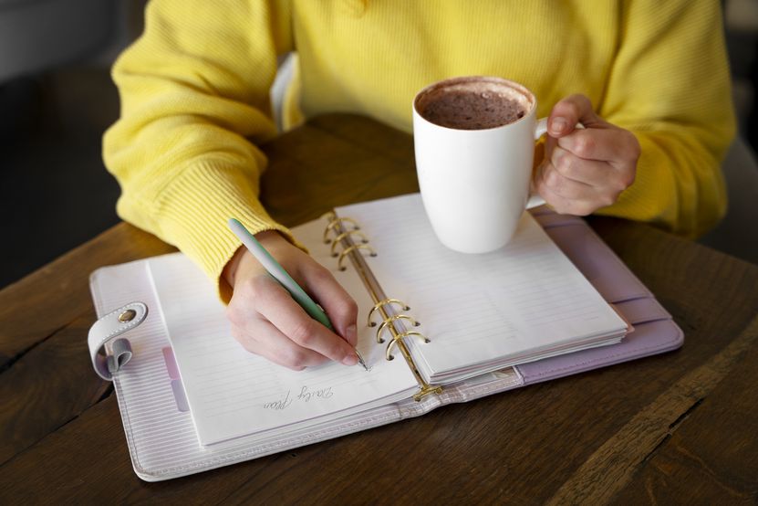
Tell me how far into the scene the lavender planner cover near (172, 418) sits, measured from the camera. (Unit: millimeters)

That's 692 millimeters.

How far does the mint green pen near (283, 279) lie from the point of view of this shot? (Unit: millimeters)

Around 715 millimeters.

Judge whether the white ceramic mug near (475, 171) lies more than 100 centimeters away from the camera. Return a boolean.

False

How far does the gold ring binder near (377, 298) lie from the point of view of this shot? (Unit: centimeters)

Around 76.3 centimeters.

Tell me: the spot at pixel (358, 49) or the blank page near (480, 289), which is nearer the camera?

That's the blank page near (480, 289).

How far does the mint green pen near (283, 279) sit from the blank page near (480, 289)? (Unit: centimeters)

Close to 14.4 centimeters.

